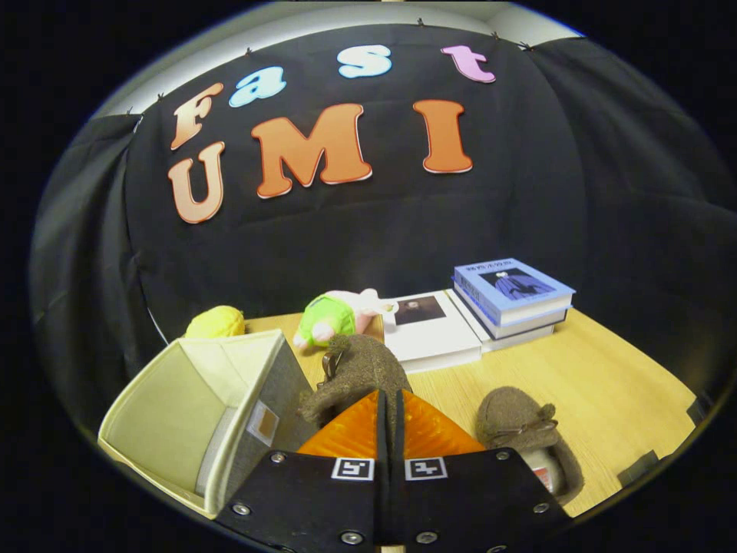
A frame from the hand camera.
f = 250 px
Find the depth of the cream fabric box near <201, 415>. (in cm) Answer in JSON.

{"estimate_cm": 25.9}

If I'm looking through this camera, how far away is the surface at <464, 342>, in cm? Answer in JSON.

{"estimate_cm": 37.8}

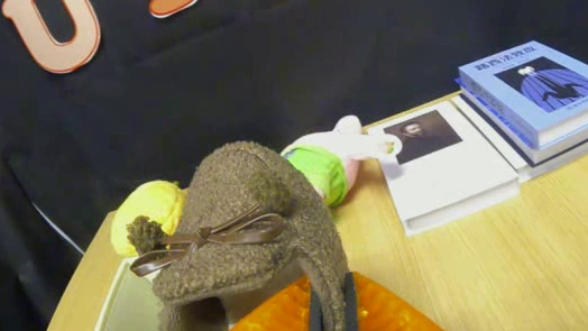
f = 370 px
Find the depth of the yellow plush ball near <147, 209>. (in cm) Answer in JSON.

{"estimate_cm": 61.8}

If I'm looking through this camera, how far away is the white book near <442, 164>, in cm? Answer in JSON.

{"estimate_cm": 48.0}

